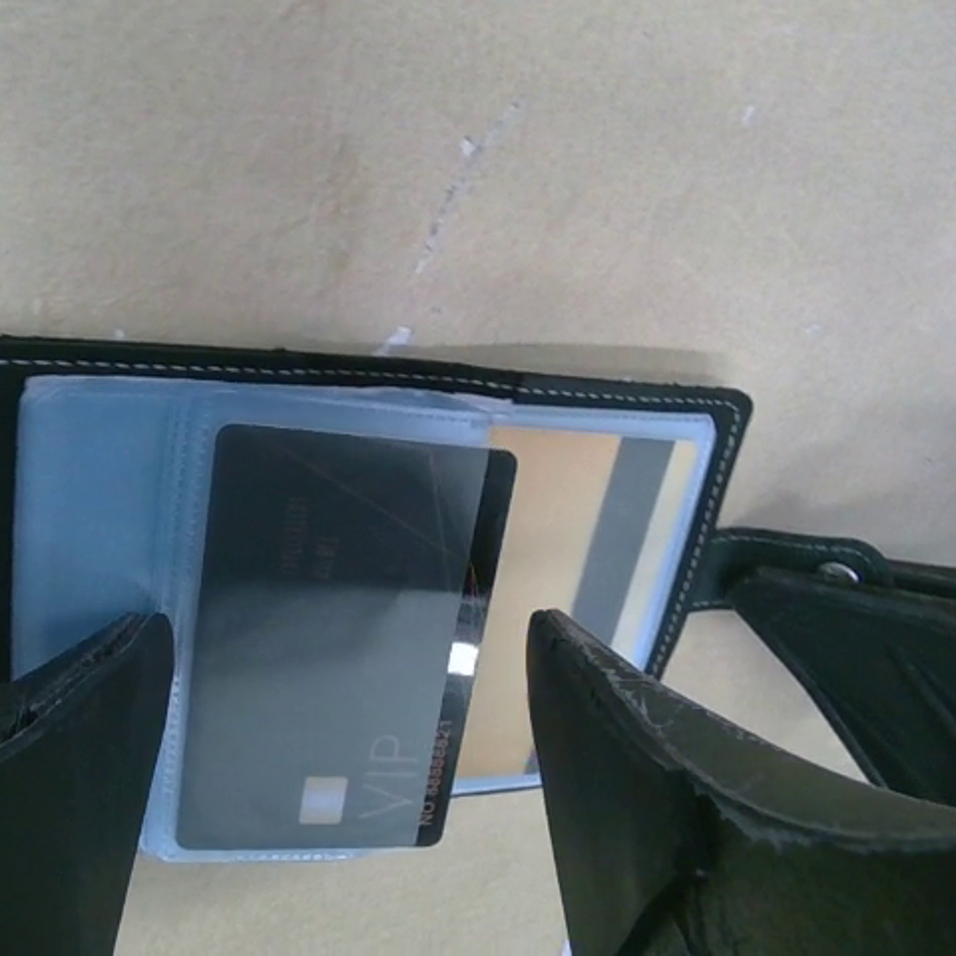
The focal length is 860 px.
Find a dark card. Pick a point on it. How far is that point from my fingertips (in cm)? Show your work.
Where the fingertips would meet: at (346, 631), depth ≈ 14.8 cm
Dark card: at (351, 516), depth ≈ 15.0 cm
Forward = object depth - fingertip depth = 15.0 - 14.8 = 0.2 cm
Right of the fingertips ≈ 0.1 cm
Down from the fingertips ≈ -2.0 cm
Distance = sqrt(forward^2 + right^2 + down^2) = sqrt(0.2^2 + 0.1^2 + (-2.0)^2) = 2.0 cm
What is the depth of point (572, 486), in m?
0.174
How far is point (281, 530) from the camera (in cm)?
14.8
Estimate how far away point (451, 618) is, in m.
0.163
